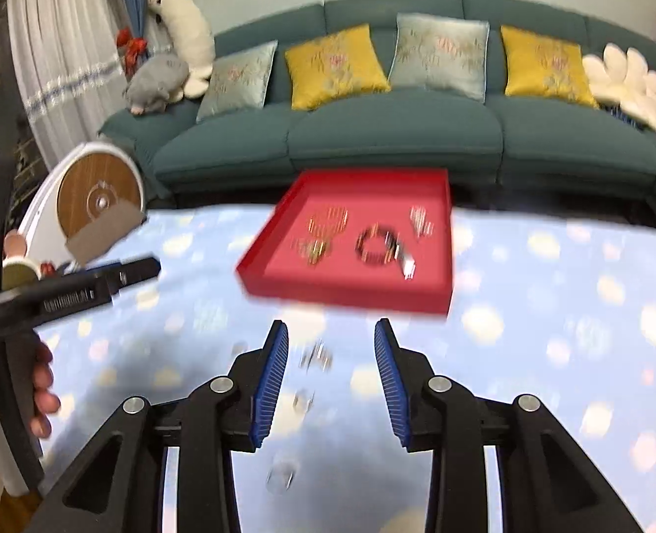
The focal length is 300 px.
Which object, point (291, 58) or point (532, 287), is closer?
point (532, 287)

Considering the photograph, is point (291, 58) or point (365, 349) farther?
point (291, 58)

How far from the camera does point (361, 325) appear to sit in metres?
0.311

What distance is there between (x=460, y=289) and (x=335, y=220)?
221mm

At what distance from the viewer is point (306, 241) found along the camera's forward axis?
432mm

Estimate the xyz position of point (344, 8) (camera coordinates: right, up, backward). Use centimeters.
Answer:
(8.1, 126.1, -109.1)

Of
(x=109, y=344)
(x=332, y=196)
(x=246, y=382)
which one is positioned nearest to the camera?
(x=246, y=382)

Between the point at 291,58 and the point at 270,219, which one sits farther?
the point at 291,58

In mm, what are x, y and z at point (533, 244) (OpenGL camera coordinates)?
(276, 26, -340)

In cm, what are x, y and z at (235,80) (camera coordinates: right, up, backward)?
(-44.3, 87.0, -119.1)

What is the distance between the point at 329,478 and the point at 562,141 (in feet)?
3.261

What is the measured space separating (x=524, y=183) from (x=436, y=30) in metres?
0.723

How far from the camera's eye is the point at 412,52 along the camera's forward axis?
0.980 m

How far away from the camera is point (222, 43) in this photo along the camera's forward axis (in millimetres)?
1352

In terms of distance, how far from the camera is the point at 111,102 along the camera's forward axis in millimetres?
1160

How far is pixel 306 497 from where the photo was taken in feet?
0.621

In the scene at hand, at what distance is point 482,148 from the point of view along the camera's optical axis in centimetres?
76.3

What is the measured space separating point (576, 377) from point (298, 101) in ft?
4.178

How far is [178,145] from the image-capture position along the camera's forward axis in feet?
3.668

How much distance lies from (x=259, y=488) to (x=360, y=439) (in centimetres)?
9.5

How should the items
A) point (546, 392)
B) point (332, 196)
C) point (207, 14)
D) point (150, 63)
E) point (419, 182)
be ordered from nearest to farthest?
point (546, 392) → point (419, 182) → point (332, 196) → point (150, 63) → point (207, 14)

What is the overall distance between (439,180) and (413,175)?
0.040m

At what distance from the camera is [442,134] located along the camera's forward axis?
2.580ft
